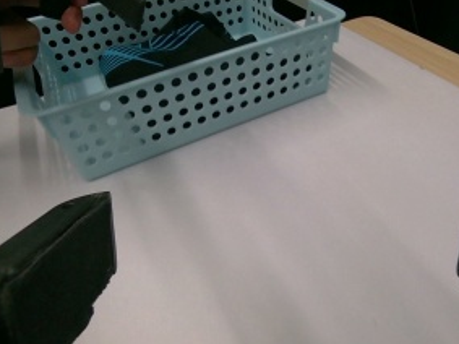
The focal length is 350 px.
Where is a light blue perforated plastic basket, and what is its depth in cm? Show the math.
Position in the image: (114, 125)
Opposite edges: (20, 109), (338, 30)
Apparent span = √((338 - 20)² + (109 - 30)²) = 328 px
Actual span ≈ 28.5 cm
Distance from the camera = focal length × actual span / apparent span = 350 × 28.5 / 328 = 30.4 cm
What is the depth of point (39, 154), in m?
0.357
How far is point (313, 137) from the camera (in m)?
0.340
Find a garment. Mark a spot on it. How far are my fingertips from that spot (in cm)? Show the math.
Where the fingertips would meet: at (278, 197), depth ≈ 11.2 cm
Garment: at (192, 36), depth ≈ 44.3 cm
Forward = object depth - fingertip depth = 44.3 - 11.2 = 33.1 cm
Right of the fingertips ≈ -8.3 cm
Down from the fingertips ≈ -18.3 cm
Straight-line distance = √(forward² + right² + down²) = √(33.1² + (-8.3)² + (-18.3)²) = 38.7 cm
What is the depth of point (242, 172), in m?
0.315
